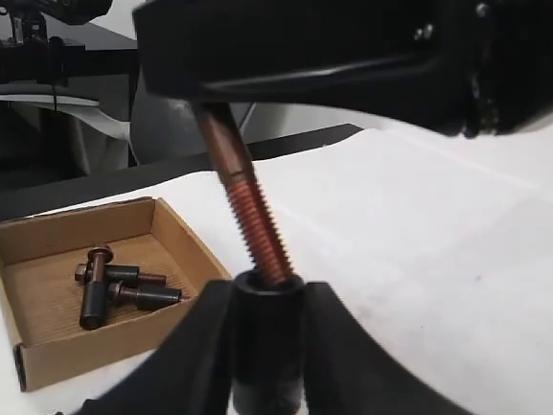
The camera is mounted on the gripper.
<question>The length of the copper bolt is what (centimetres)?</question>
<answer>Approximately 4.7 cm.</answer>
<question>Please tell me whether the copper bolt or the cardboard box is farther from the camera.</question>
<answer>The cardboard box.</answer>
